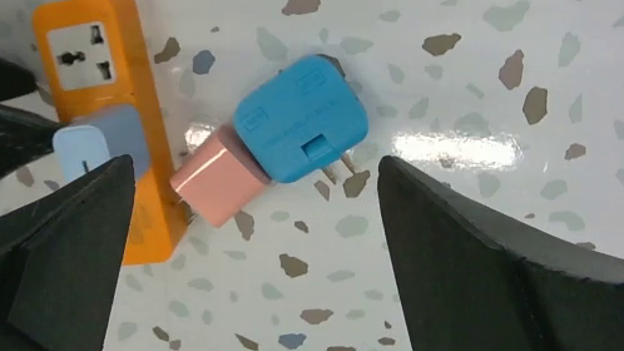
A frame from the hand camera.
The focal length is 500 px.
Would the fingers be to the left of the blue plug adapter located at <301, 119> in this picture? yes
In the wrist camera image, does the blue plug adapter need to be moved right or left to be at the orange power strip? left
Should the gripper move to the right or to the left in order to pull away from the pink block located at <219, 179>? right
Within the camera frame, is the pink block located at <219, 179> situated up or down from the blue plug adapter? down
